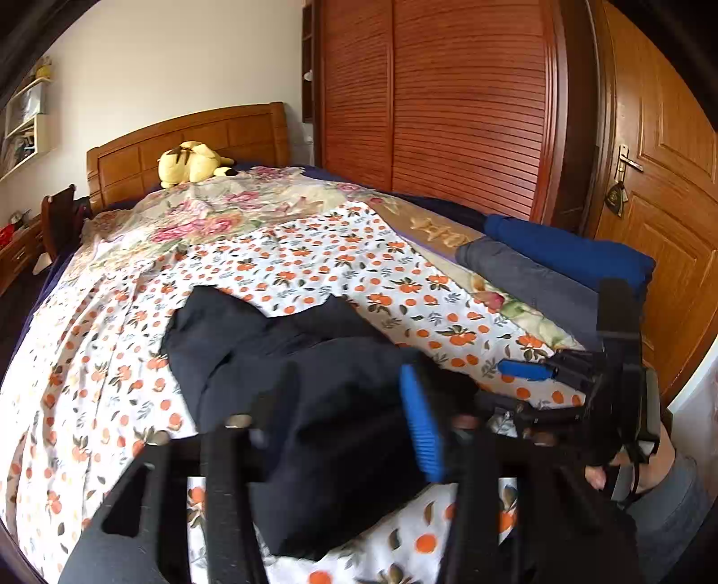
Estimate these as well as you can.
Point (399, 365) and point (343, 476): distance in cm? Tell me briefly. They're about 8.4 cm apart.
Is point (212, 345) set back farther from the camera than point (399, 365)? yes
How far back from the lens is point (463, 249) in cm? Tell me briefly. 51.6 cm.
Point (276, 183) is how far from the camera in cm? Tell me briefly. The depth is 128.0 cm.
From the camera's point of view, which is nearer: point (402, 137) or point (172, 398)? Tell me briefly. Going with point (172, 398).
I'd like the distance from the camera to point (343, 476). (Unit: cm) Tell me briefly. It's 15.5 cm away.
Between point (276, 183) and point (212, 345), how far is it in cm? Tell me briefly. About 125.3 cm apart.
